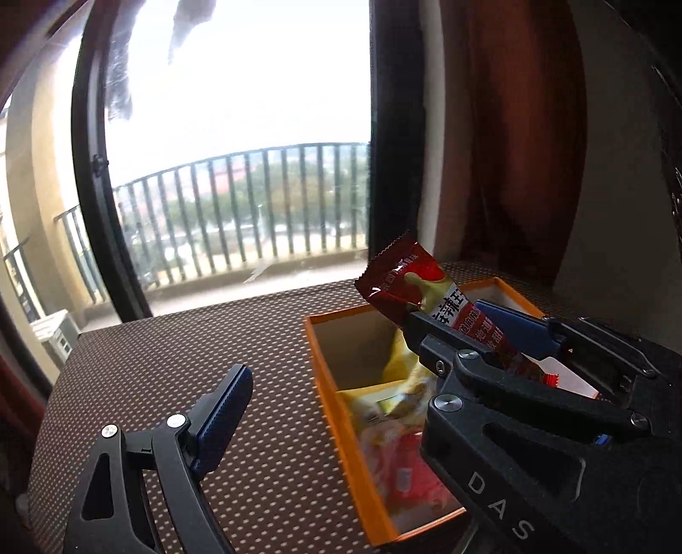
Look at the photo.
Q1. Along the camera's optical axis, how much farther is the point at <186, 277> than the point at <443, 405>?
A1. The point at <186, 277> is 57.2 cm farther back.

Q2. I need to know which is nearer the camera, the point at <214, 88> or the point at <350, 74>.
A2. The point at <214, 88> sits closer.

Q3. How far does the camera sit from the point at <287, 468>?
A3. Looks like 23.2 cm.

Q4. Give me the depth of the point at <539, 148>.
A4. 38.6 cm or so.

